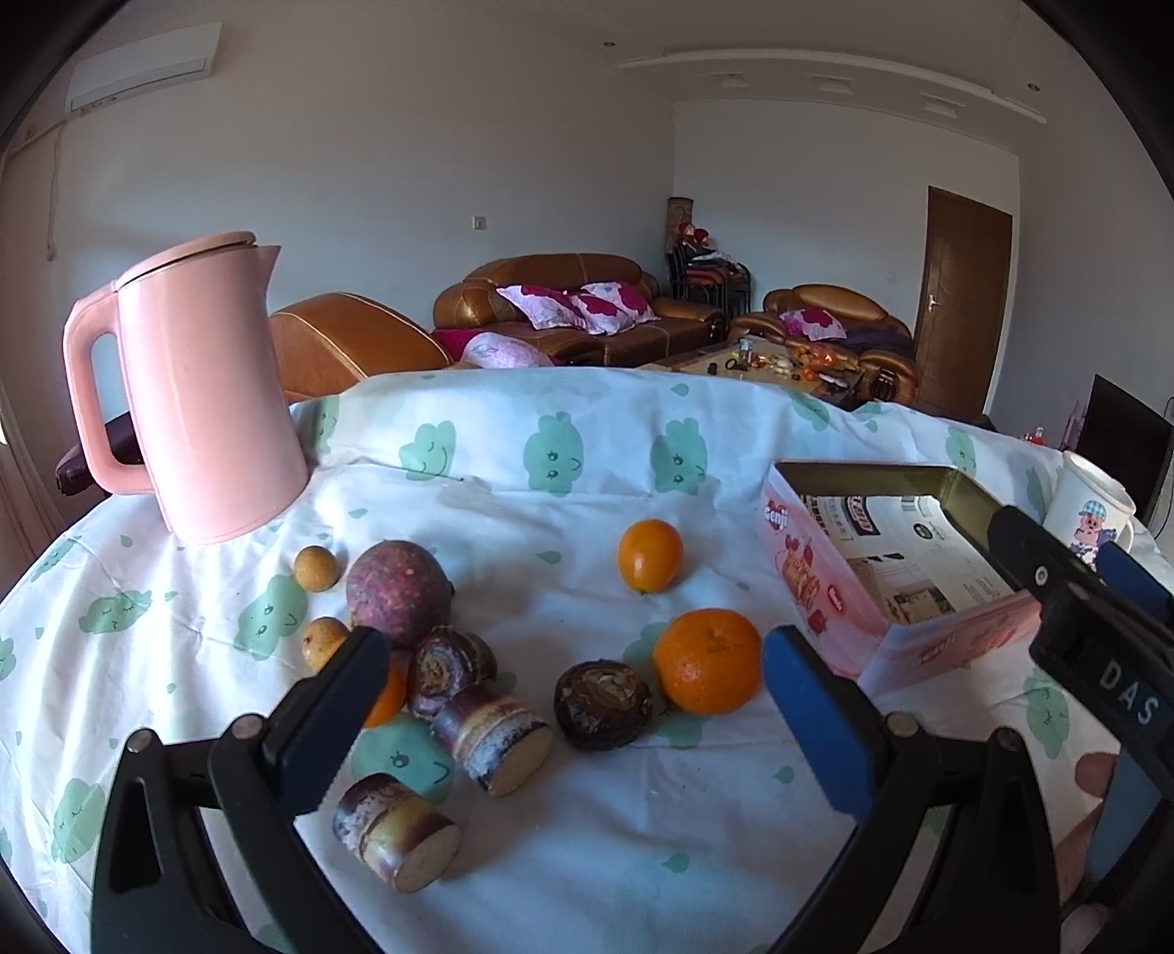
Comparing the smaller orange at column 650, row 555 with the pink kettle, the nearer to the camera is the smaller orange.
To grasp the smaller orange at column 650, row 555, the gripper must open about 0.03 metres.
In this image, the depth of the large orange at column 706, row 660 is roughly 0.16 metres.
